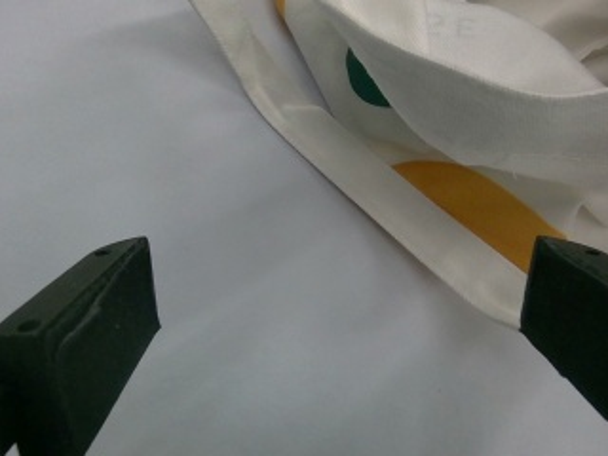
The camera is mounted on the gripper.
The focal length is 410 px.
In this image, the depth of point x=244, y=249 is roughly 179 millimetres.
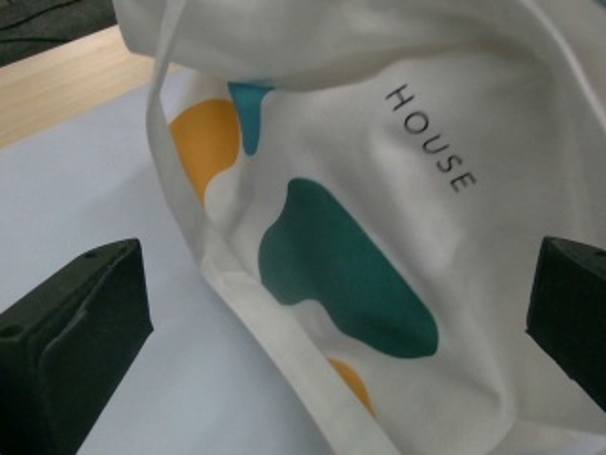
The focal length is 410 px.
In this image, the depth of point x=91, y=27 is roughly 1313 millimetres.
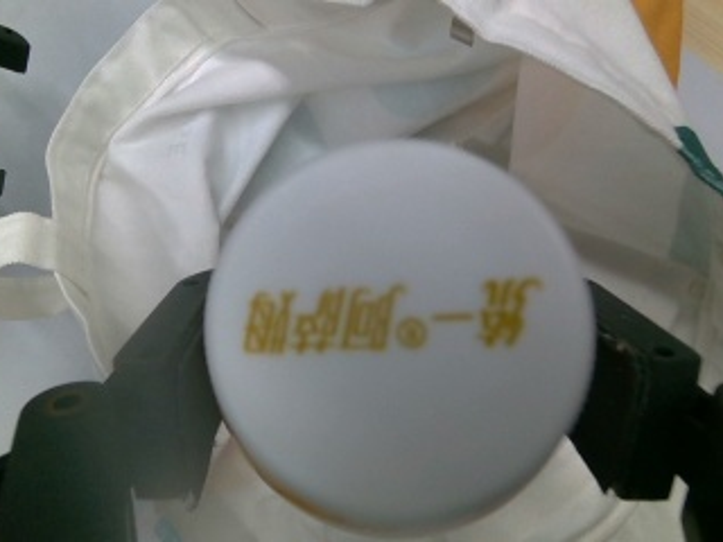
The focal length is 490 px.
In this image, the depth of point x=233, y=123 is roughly 234 millimetres.
